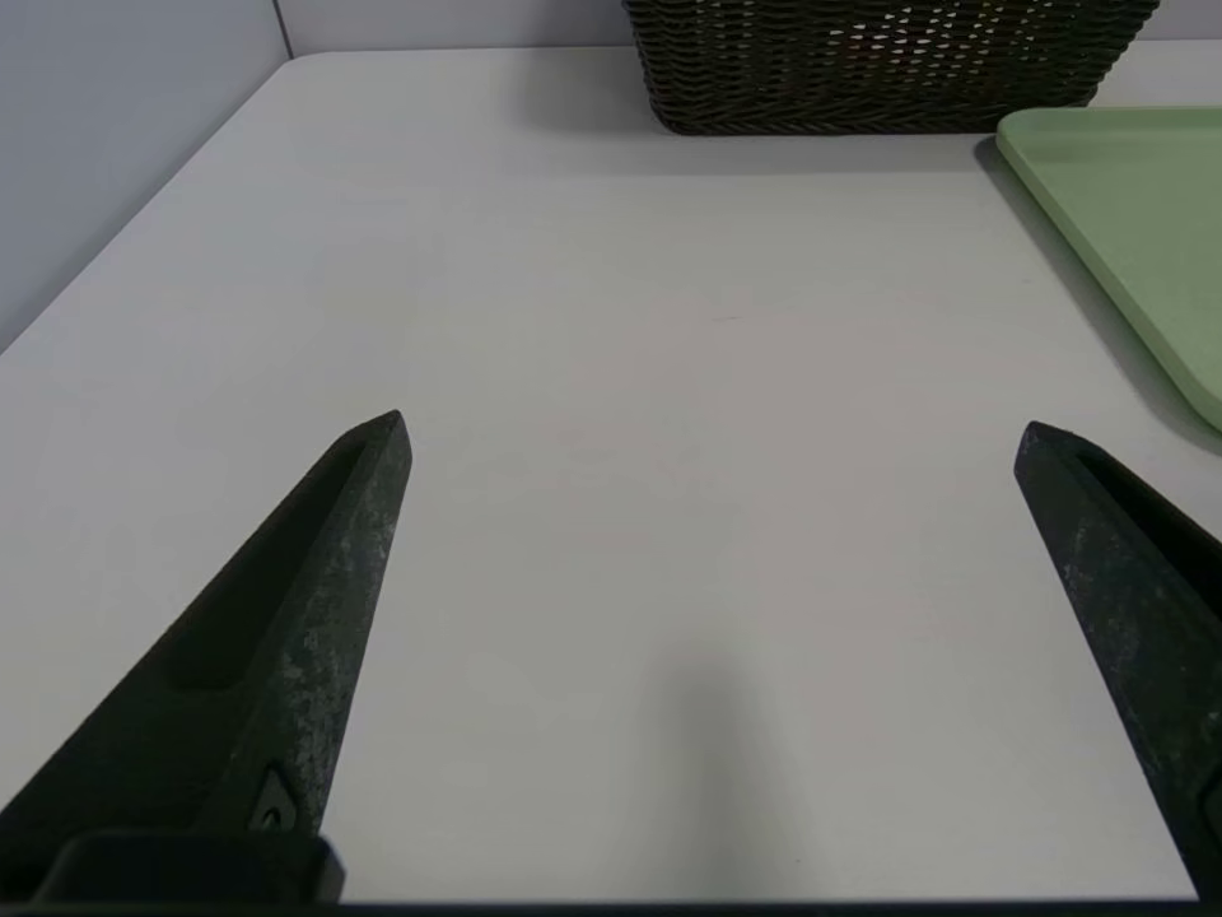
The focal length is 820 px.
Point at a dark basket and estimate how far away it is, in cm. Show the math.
Location: (760, 65)
Edges: (643, 66), (1110, 66)
Size in pixels = 1110 - 643 = 467 px
Actual size ~ 24.1 cm
Depth = focal length * actual size / size in pixels = 820 * 24.1 / 467 = 42.3 cm
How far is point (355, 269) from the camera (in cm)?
35.2
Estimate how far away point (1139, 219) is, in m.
0.362
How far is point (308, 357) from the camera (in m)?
0.305
